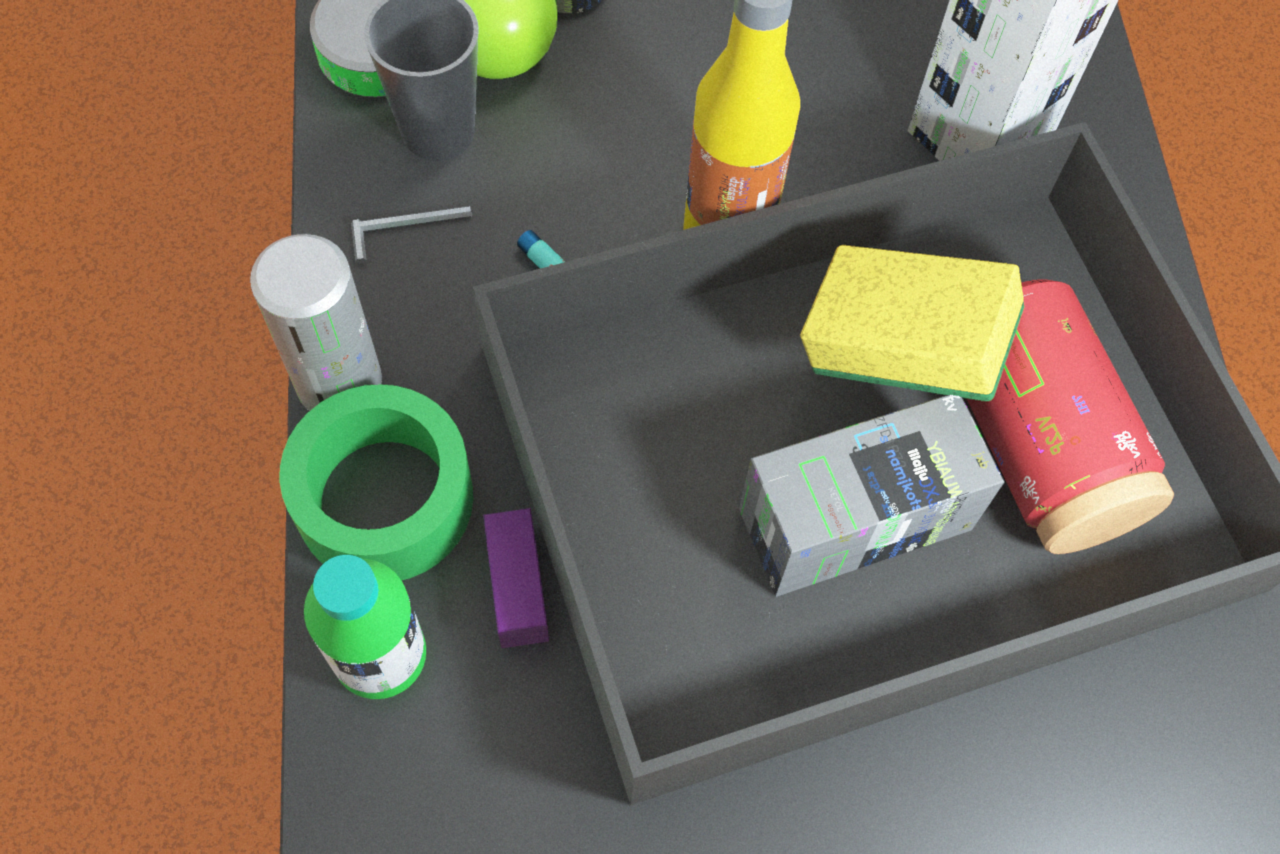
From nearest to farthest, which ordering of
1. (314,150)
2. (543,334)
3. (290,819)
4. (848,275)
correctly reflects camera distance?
1. (290,819)
2. (848,275)
3. (543,334)
4. (314,150)

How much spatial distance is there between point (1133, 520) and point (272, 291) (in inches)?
19.75

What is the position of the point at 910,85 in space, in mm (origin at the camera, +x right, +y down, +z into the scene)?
(191, -241, 990)

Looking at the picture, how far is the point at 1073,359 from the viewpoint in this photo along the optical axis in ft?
2.629

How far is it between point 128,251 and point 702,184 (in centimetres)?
130.8

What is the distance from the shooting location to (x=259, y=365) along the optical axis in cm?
185.8

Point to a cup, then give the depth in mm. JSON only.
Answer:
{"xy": [427, 46], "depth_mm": 924}

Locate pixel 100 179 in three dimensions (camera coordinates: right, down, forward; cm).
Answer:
(-75.8, -34.8, 197.5)

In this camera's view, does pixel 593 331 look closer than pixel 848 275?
No

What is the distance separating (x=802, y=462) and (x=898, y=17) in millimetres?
407

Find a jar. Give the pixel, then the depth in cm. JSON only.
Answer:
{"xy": [1070, 429], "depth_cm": 78.5}

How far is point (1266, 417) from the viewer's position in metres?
1.865

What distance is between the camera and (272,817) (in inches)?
63.47

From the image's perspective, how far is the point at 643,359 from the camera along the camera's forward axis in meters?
0.888

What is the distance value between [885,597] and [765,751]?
0.125 m

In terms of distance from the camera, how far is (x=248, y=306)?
6.218ft

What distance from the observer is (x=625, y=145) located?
3.155 feet

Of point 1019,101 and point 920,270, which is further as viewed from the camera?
point 1019,101

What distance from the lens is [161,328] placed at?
187.7cm
